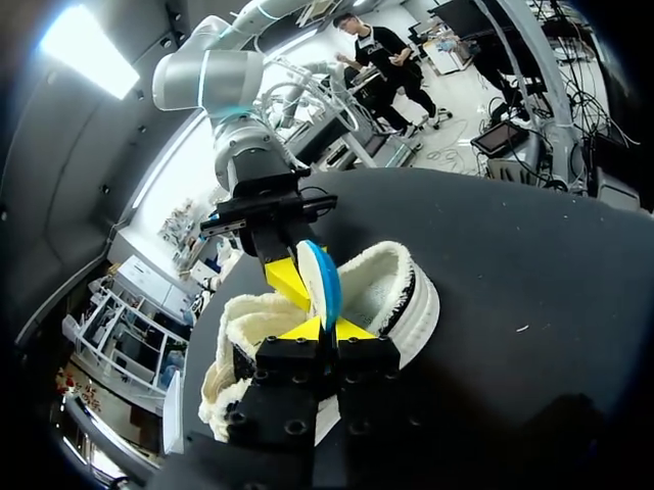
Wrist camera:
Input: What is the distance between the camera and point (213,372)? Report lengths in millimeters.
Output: about 130 millimeters
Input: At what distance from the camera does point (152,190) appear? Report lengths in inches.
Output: about 129 inches
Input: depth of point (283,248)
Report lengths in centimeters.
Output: about 16 centimeters
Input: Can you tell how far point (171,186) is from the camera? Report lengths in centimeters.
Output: about 349 centimeters
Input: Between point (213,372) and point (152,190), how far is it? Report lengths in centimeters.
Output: about 487 centimeters
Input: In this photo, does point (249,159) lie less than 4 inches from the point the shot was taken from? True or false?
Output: false
